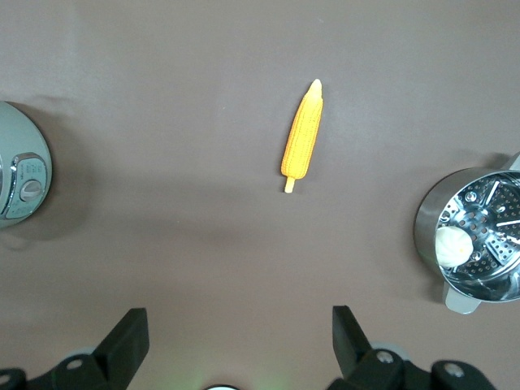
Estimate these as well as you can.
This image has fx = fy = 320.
Q: If the camera's axes are x right, y down, z forward, what are the coordinates of the rice cooker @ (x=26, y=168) relative to the camera, in mm?
A: [-397, -47, 525]
Q: Give the corn's coordinates in the camera frame, in mm, with axes x right, y down, z forward.
A: [75, -117, 557]
